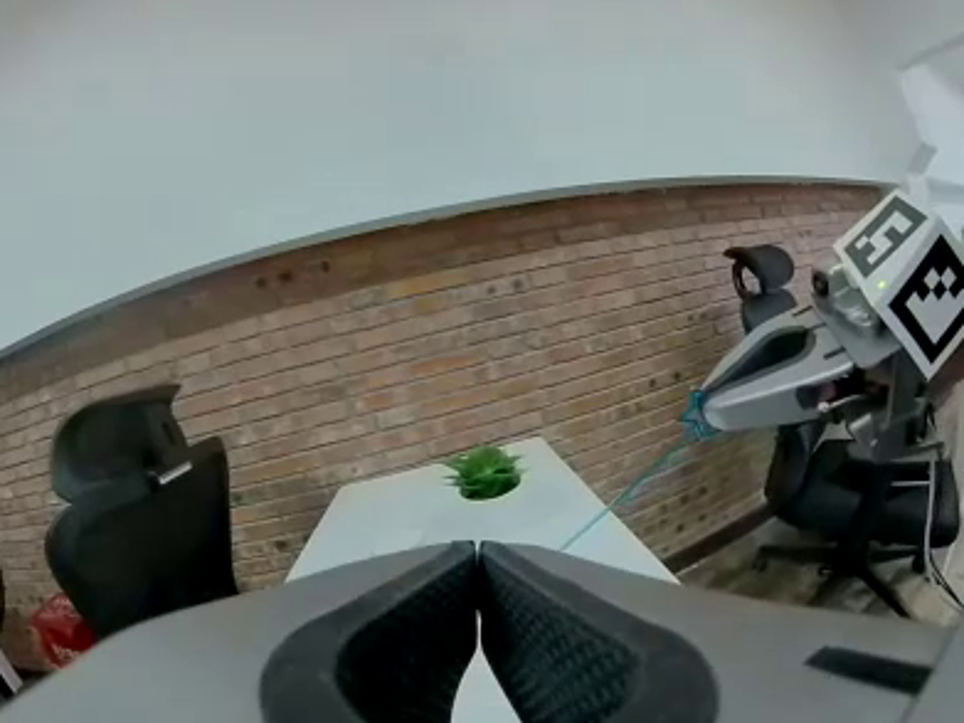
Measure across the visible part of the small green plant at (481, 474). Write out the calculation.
Physical size ≈ 11.5 cm
Opposite edges: (454, 485), (519, 460)
Apparent size = √((519 - 454)² + (485 - 460)²) = 70 px
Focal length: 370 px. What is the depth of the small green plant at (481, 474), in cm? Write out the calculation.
Depth = focal length · physical size / apparent size = 370 · 11.5 / 70 = 60.8 cm
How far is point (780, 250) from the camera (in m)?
0.984
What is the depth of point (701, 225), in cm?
121.4
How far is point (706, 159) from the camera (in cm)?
105.5
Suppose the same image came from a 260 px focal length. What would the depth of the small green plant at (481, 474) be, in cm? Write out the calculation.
Depth = focal length · physical size / apparent size = 260 · 11.5 / 70 = 42.7 cm
